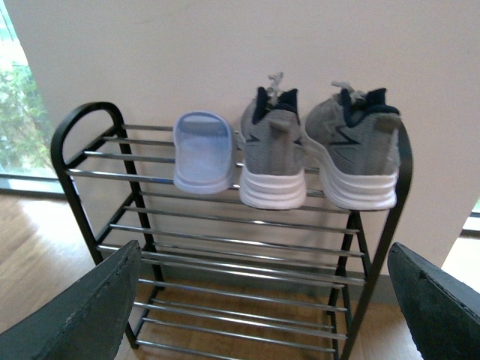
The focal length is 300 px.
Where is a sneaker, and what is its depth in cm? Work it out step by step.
Location: (272, 180)
Endpoints: (243, 148), (301, 148)
Apparent size = 301 − 243 = 58 px
Physical size ≈ 7.3 cm
Distance = focal length × physical size / apparent size = 300 × 7.3 / 58 = 37.8 cm
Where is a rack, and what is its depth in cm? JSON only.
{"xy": [219, 255], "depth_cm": 76.8}
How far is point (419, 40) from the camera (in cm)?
45.2
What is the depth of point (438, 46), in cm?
45.5
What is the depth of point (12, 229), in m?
1.213
